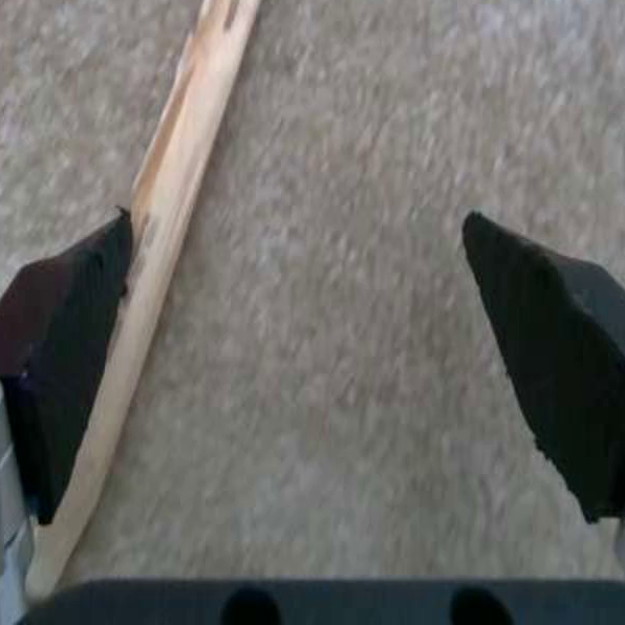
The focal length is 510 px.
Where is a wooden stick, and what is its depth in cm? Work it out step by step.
Position in the image: (167, 186)
Edges: (132, 222), (182, 238)
Apparent span = √((182 − 132)² + (238 − 222)²) = 52 px
True span ≈ 1.3 cm
Distance = focal length × true span ÷ apparent span = 510 × 1.3 ÷ 52 = 12.8 cm
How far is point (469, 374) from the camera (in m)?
0.123
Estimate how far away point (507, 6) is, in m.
0.151
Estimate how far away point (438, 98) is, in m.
0.144
